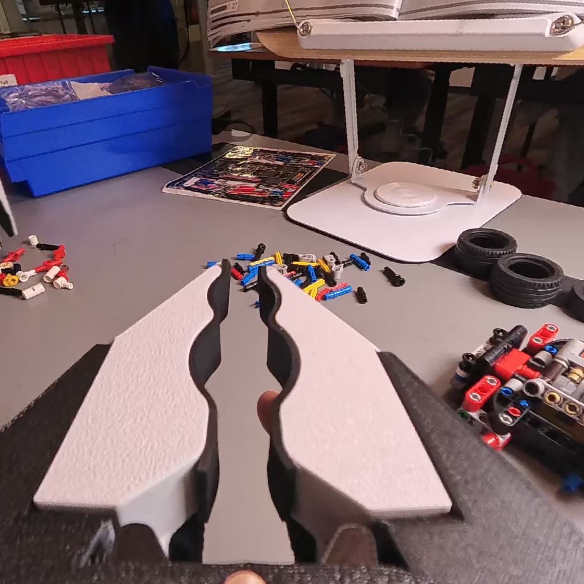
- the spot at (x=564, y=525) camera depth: 189 millimetres.
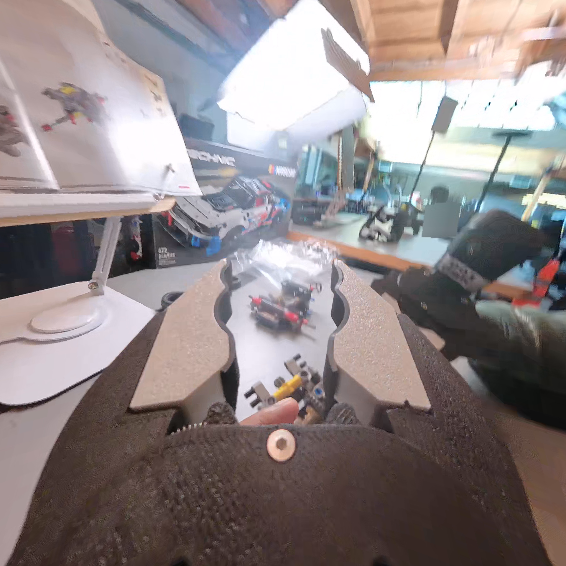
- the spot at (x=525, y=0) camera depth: 2881 millimetres.
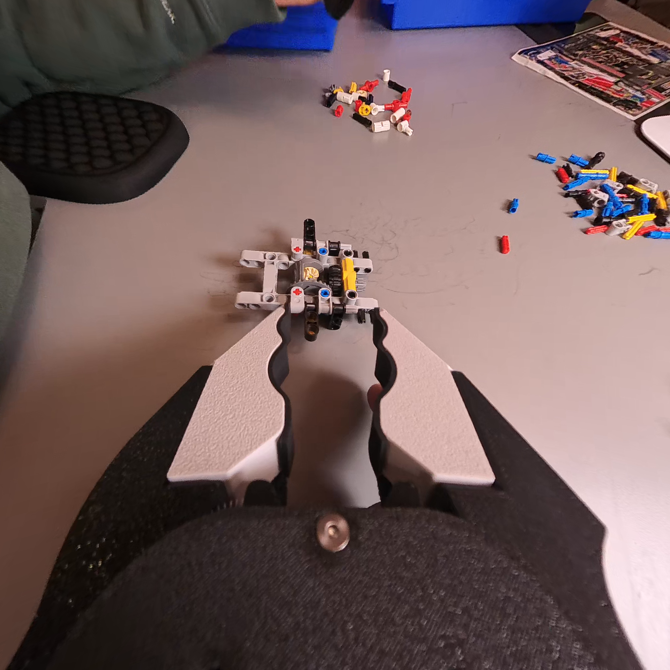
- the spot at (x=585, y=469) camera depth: 145 millimetres.
